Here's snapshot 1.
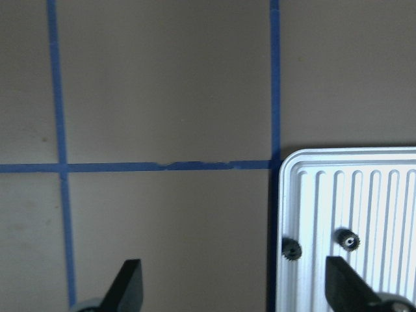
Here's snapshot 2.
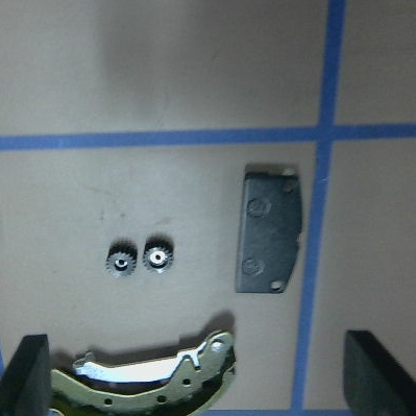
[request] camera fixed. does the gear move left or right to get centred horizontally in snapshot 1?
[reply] left
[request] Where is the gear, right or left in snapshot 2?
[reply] left
